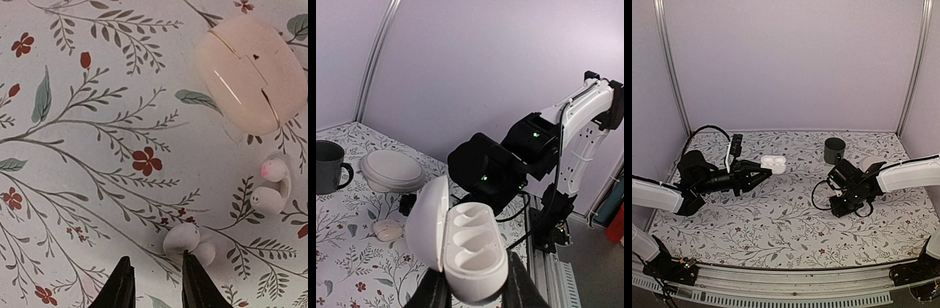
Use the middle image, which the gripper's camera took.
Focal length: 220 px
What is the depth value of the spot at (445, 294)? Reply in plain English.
The spot at (445, 294) appears at a camera distance of 6.8 cm.
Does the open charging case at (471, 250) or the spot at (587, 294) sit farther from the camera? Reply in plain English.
Out of the open charging case at (471, 250) and the spot at (587, 294), the one further from the camera is the spot at (587, 294).
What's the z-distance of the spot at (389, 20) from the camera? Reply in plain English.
In this image, the depth of the spot at (389, 20) is roughly 69.1 cm.
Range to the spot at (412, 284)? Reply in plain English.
Seen from the camera, the spot at (412, 284) lies at a depth of 30.4 cm.
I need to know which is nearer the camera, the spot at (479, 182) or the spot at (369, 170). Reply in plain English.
Depth-wise, of the spot at (479, 182) and the spot at (369, 170), the nearer is the spot at (479, 182).
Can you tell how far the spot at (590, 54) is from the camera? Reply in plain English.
From the lens, the spot at (590, 54) is about 60.6 cm away.
